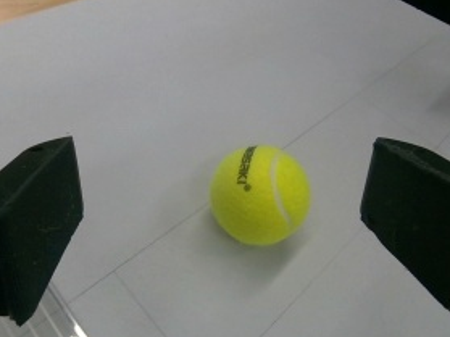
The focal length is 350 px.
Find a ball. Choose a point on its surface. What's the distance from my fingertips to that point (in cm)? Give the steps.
Where the fingertips would meet: pixel (215, 172), depth ≈ 10.8 cm
Ball: pixel (258, 194), depth ≈ 20.8 cm
Ahead = object depth − fingertip depth = 20.8 − 10.8 = 10.0 cm
Right of the fingertips ≈ 3.0 cm
Down from the fingertips ≈ 0.9 cm
Distance = √(ahead² + right² + down²) = √(10.0² + 3.0² + 0.9²) = 10.5 cm
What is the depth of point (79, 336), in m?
0.20
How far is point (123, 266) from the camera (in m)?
0.23
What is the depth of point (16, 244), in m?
0.07
